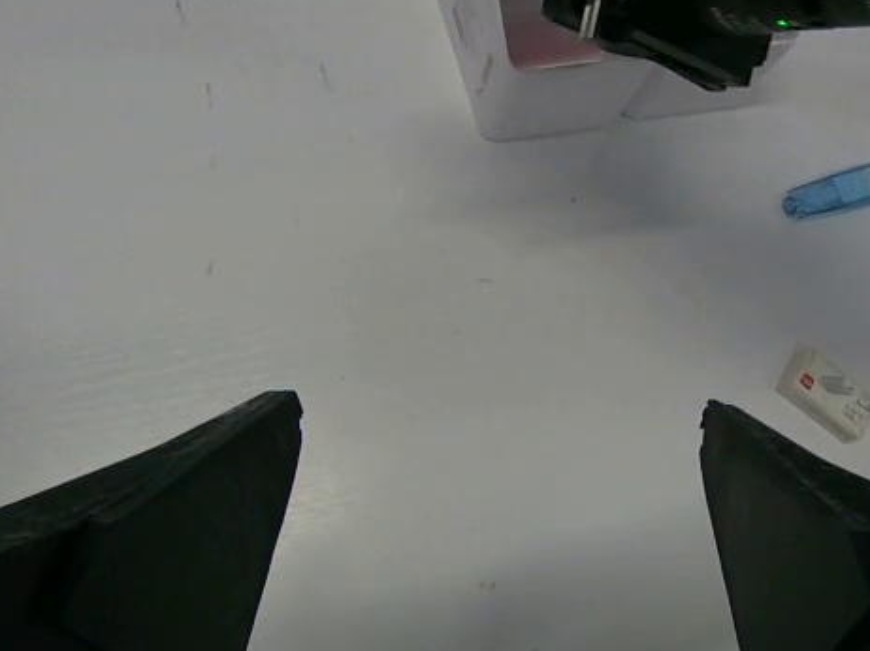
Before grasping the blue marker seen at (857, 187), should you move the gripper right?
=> yes
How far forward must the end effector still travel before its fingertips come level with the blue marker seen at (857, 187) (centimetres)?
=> Around 30.1 centimetres to go.
